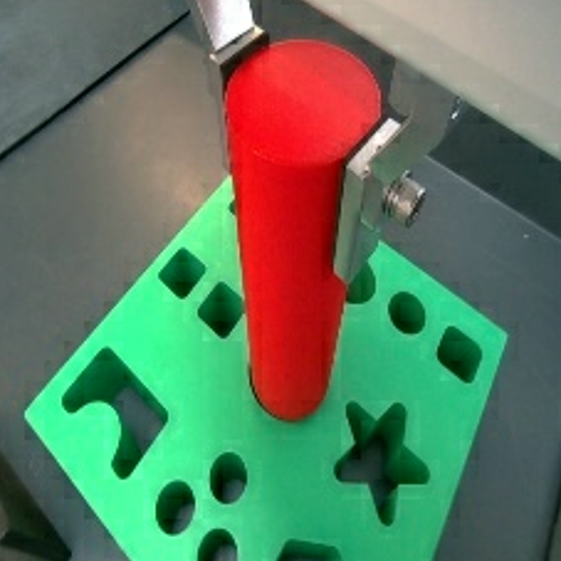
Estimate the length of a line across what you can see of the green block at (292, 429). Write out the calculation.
True size ≈ 24.3 cm
Edges: (81, 343), (452, 494)
Size in pixels = √((452 − 81)² + (494 − 343)²) = 401 px
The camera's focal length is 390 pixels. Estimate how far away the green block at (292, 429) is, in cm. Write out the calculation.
Distance = focal length × true size / size in pixels = 390 × 24.3 / 401 = 23.6 cm
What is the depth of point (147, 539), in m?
0.208
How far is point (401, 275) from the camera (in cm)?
28.7
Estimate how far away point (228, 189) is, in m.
0.321
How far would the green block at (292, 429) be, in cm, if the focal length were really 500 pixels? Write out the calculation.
Distance = focal length × true size / size in pixels = 500 × 24.3 / 401 = 30.3 cm
